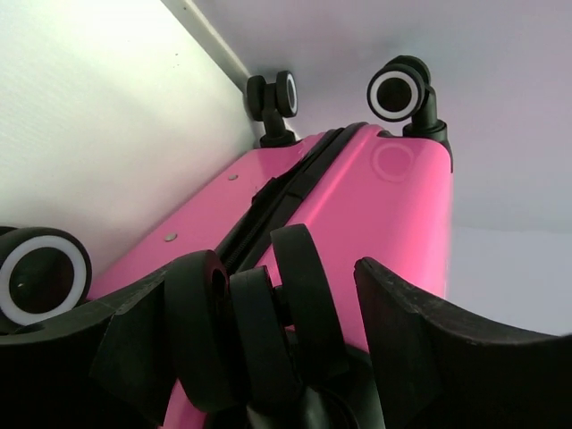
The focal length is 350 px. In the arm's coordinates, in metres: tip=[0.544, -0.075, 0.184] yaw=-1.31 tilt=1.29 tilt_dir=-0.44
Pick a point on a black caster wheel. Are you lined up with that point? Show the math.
Black caster wheel: at (255, 84)
Where the gripper would land if lowered vertically: (83, 243)
Gap right in the image ≈ 0.212 m
Gap up in the image ≈ 0.151 m
Image right, in the arm's axes = (cos(yaw), sin(yaw)) = (cos(-1.31), sin(-1.31)) = (0.258, -0.966)
Image up, in the arm's axes = (-sin(yaw), cos(yaw)) = (0.966, 0.258)
Move = gap right × image right + gap up × image up = 0.212 × (0.258, -0.966) + 0.151 × (0.966, 0.258) = (0.201, -0.166) m
New position = tip + move = (0.544, -0.075) + (0.201, -0.166) = (0.745, -0.241) m
Length of the move = √(0.201² + (-0.166)²) = 0.261 m
Lined up (within 0.02 m)? 0.261 ≥ 0.02, so no
